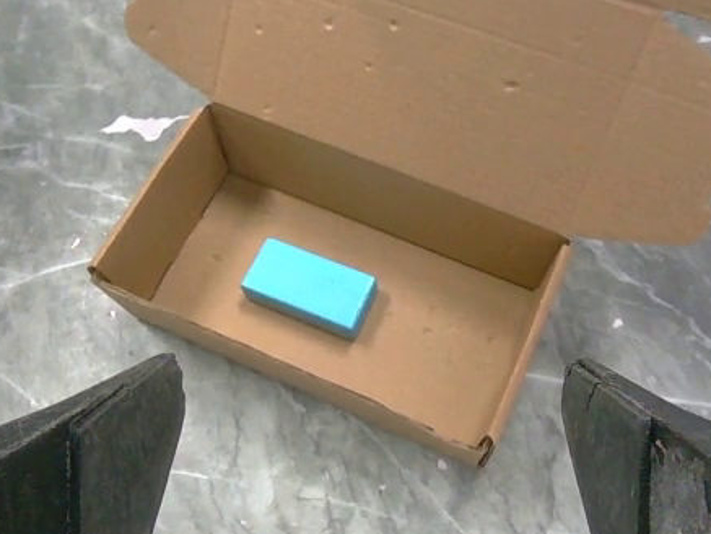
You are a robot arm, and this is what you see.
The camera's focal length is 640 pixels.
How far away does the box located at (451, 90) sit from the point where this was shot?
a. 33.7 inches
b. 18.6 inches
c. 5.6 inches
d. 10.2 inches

d

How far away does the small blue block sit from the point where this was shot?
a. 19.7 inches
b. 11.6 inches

b

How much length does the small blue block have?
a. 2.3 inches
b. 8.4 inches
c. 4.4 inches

a

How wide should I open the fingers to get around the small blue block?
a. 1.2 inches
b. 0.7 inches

a

